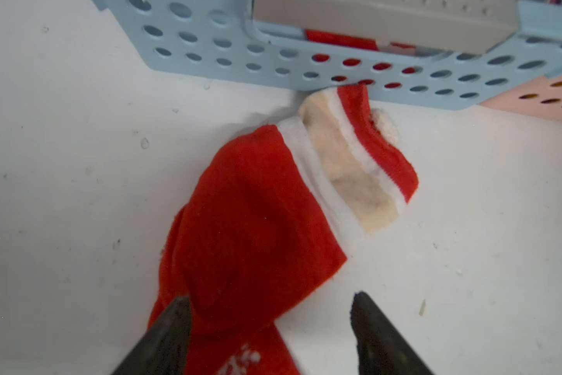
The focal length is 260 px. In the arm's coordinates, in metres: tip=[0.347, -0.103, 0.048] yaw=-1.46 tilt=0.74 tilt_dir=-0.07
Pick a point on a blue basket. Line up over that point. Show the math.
Blue basket: at (219, 62)
Where the gripper would land: (259, 289)
Offset right in the picture ≈ -0.022 m
Offset up in the picture ≈ 0.100 m
Picture right, in the arm's axes = (cos(yaw), sin(yaw)) = (cos(-1.46), sin(-1.46)) = (0.111, -0.994)
Picture up, in the arm's axes = (-sin(yaw), cos(yaw)) = (0.994, 0.111)
Move = offset right × picture right + offset up × picture up = -0.022 × (0.111, -0.994) + 0.100 × (0.994, 0.111) = (0.097, 0.033) m
Target = tip + move = (0.347, -0.103) + (0.097, 0.033) = (0.444, -0.070) m
Distance to move = √(0.097² + 0.033²) = 0.102 m
Lined up before the move (within 0.02 m)? 0.102 ≥ 0.02, so no
